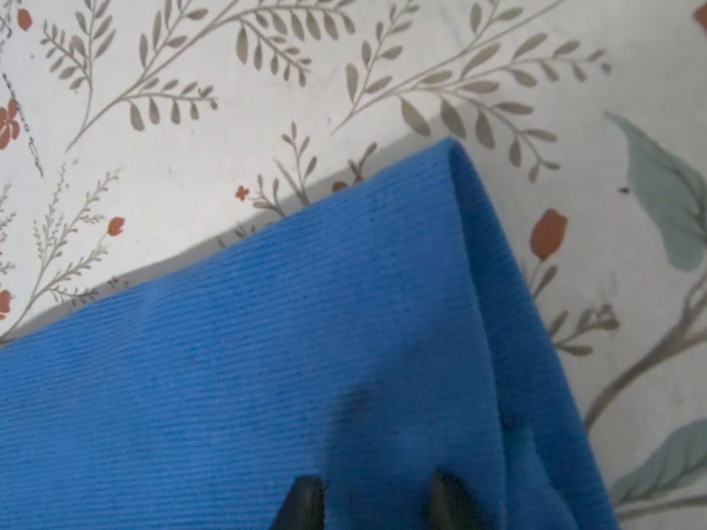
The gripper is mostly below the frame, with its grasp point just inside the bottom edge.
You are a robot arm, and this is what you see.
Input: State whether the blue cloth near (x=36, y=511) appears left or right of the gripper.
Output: left
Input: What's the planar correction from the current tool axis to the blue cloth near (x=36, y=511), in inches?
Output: 3.7 in left / 1.3 in down
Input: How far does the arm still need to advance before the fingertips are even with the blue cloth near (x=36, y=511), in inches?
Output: 0.9 in
